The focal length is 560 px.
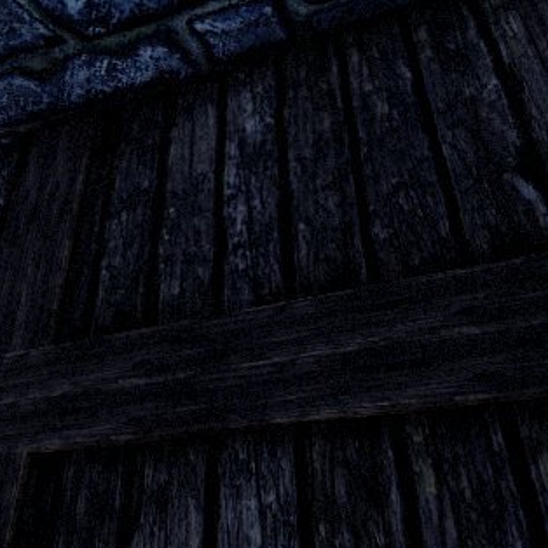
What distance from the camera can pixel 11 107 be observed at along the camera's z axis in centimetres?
223

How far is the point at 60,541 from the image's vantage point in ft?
4.80

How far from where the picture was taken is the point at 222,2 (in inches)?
73.1

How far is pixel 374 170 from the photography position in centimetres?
163

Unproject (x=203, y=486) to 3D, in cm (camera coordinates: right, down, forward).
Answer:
(-18, 51, 140)

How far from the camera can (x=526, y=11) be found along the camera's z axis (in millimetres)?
1697

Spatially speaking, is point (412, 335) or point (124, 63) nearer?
point (412, 335)

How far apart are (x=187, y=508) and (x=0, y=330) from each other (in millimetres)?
916

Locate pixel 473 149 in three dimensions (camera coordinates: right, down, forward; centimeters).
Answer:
(54, -35, 155)

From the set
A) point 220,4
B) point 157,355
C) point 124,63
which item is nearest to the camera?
point 157,355

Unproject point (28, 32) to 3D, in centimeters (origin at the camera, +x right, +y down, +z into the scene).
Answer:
(-90, -89, 192)

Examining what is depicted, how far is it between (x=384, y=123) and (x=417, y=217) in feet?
1.19

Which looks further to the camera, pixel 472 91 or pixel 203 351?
pixel 472 91

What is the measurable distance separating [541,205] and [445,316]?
382 millimetres

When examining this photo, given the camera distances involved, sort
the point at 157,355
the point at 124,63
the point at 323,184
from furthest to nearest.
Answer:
the point at 124,63 → the point at 323,184 → the point at 157,355

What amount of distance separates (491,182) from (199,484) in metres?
1.06

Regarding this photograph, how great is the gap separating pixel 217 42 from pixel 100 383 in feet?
4.17

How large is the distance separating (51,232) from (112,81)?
2.18ft

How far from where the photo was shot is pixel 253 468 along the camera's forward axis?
137 cm

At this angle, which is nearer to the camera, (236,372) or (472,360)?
(472,360)

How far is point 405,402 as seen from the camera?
1.28 m

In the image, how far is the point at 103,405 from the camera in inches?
61.4

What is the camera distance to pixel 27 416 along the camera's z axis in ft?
5.37
